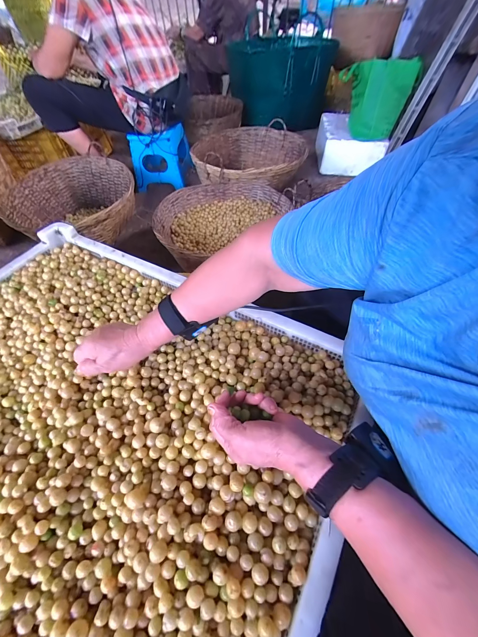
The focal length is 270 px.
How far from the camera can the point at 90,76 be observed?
4.510ft

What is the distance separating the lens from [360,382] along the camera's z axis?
291 mm

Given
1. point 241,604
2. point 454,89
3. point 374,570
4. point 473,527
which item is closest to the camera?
point 473,527

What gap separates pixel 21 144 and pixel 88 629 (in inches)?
66.08

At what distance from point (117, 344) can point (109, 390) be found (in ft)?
0.373

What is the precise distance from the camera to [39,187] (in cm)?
112.3

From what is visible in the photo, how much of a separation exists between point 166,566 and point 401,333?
1.184 feet

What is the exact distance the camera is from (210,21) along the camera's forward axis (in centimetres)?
136.6

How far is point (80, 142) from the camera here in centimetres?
113.4

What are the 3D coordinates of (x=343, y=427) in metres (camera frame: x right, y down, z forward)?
(0.153, 0.160, 0.389)

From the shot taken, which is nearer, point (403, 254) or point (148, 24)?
point (403, 254)

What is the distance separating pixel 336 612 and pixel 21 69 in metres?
2.315

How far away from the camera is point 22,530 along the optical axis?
0.315 m

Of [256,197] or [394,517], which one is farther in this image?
[256,197]

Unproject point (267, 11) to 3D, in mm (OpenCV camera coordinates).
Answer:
(171, -1860, 1604)

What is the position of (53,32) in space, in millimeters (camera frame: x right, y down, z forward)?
(-634, -977, 905)

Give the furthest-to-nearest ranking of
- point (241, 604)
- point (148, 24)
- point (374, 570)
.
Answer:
point (148, 24)
point (241, 604)
point (374, 570)

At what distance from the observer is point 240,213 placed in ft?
3.565

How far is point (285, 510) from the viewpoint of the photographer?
13.03 inches

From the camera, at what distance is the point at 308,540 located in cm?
31.9

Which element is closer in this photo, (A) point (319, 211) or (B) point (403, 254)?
(B) point (403, 254)

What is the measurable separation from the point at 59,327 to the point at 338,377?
51.2cm

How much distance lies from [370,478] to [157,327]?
0.997 ft
